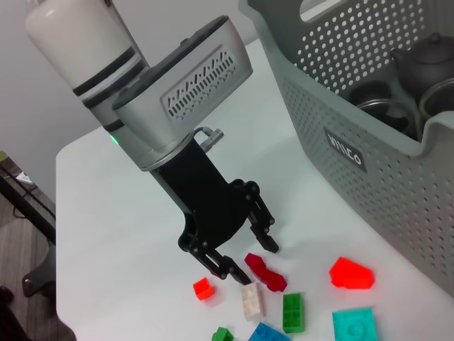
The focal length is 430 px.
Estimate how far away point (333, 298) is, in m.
0.368
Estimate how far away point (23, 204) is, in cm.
138.7
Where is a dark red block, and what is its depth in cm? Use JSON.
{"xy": [266, 271], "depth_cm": 40.0}
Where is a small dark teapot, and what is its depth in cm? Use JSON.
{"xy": [425, 57], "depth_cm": 48.7}
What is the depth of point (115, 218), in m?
0.573
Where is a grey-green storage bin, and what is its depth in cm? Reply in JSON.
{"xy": [369, 163], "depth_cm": 31.7}
